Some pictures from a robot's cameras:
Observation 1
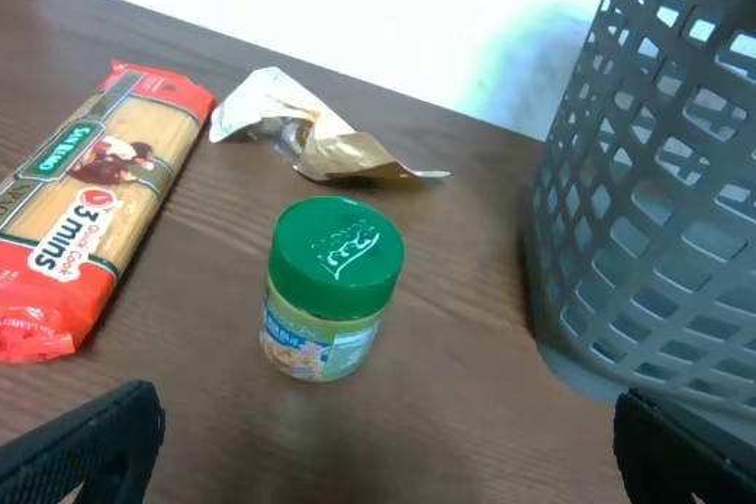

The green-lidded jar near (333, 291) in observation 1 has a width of 6.0 cm.
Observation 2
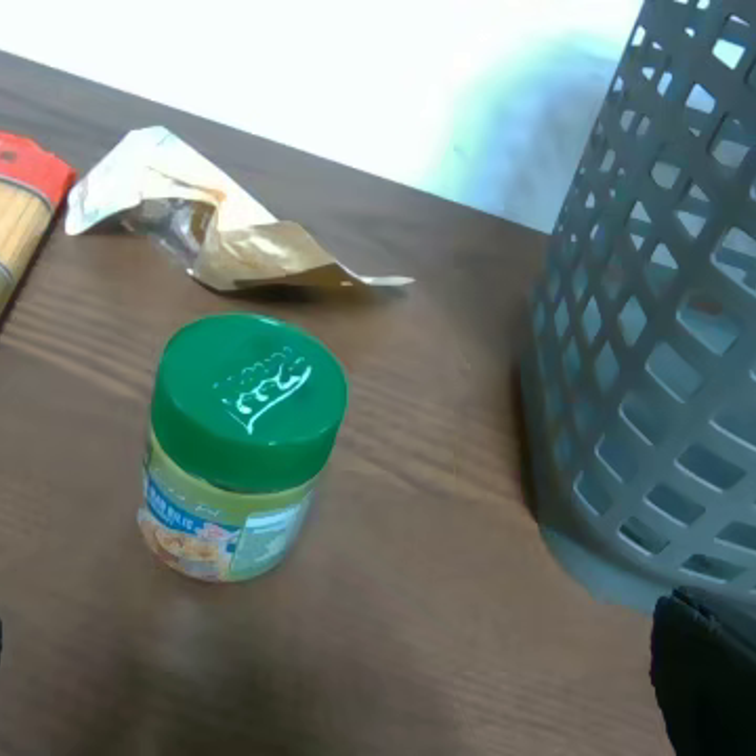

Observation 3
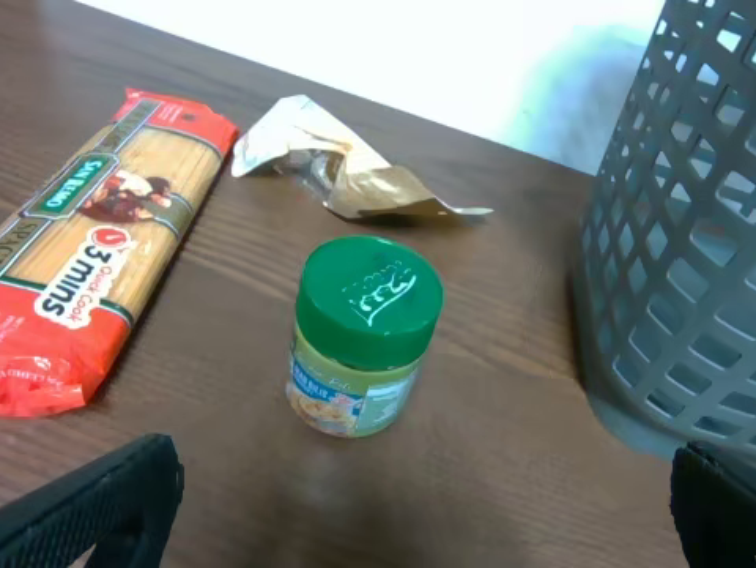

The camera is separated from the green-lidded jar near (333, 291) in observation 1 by 21.1 cm.
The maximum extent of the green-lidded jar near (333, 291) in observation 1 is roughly 10.1 cm.
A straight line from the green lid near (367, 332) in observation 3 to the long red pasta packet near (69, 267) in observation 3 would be 17.0 cm long.
